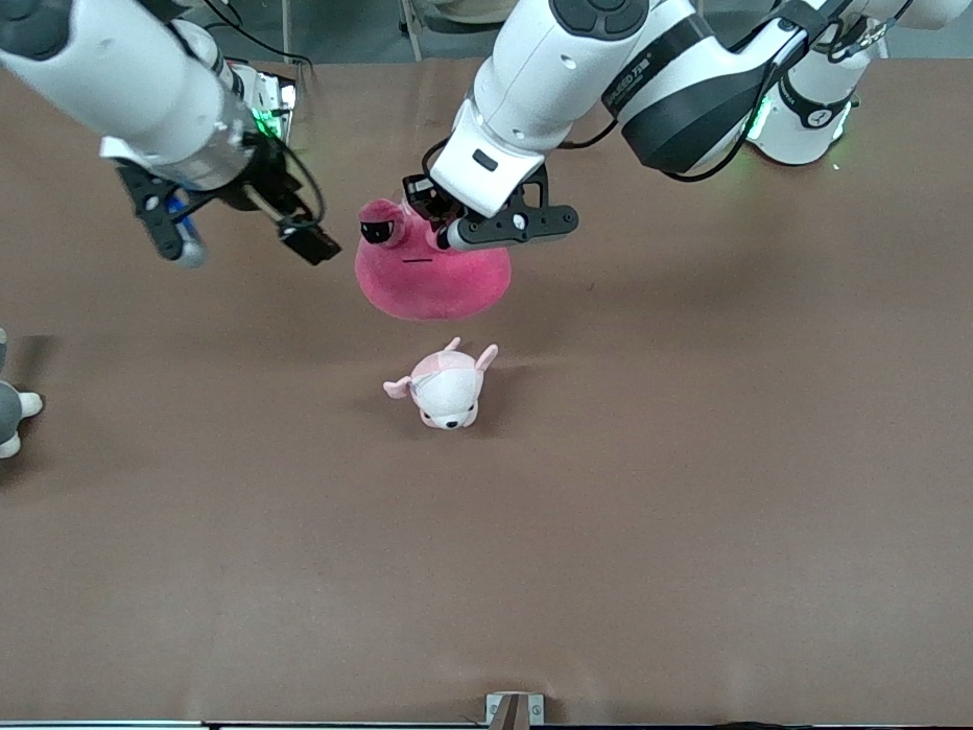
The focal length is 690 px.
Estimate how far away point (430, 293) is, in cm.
81.7
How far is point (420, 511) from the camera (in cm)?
106.6
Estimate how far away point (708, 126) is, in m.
0.515
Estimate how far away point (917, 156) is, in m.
1.280
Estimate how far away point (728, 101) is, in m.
0.507
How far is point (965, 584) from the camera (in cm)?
101.1
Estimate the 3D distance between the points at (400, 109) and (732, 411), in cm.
84.4
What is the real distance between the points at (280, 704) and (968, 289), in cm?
128.7
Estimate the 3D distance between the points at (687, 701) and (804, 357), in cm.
57.0
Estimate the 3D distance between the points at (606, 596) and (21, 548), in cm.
89.1
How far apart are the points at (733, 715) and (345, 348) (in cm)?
81.1
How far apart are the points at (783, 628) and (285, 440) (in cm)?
81.0
